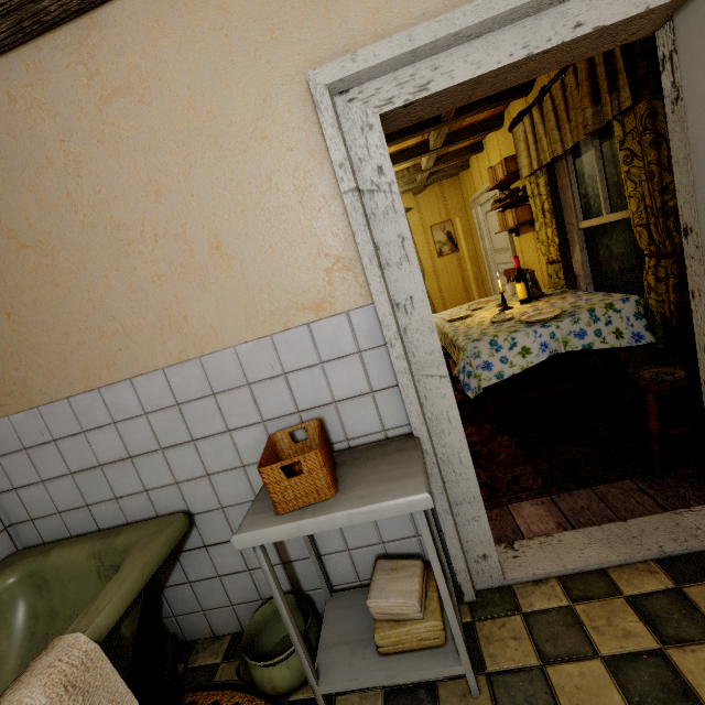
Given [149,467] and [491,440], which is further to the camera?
[491,440]

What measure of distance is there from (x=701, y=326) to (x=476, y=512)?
1272 mm

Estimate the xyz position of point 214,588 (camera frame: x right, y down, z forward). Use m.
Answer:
(-0.72, 1.23, 1.84)

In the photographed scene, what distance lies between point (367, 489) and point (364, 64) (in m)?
1.47

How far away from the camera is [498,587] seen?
168 centimetres

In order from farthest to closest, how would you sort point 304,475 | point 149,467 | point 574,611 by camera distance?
point 149,467, point 574,611, point 304,475

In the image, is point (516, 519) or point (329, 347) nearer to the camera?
point (329, 347)

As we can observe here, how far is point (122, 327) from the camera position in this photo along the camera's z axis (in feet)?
5.15

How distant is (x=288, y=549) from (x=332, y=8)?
7.41ft

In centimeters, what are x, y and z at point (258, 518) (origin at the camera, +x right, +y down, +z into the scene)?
(-34, 59, 126)

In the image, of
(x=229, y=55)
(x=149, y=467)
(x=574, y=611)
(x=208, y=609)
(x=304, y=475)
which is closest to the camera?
(x=304, y=475)

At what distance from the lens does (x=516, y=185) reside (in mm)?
4340

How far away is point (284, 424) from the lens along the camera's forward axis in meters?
1.60

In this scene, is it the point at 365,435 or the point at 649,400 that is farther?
the point at 649,400

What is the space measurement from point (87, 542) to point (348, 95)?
227 cm

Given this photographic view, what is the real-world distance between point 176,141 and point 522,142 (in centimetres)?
331

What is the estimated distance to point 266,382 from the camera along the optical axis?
5.14ft

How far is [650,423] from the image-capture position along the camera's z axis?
198 cm

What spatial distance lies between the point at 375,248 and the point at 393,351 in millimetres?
414

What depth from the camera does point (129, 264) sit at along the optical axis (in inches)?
59.2

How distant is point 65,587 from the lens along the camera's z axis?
65.9 inches

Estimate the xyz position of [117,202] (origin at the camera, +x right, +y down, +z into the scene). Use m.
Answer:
(-0.97, -0.62, 1.45)

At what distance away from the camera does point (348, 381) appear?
1533mm
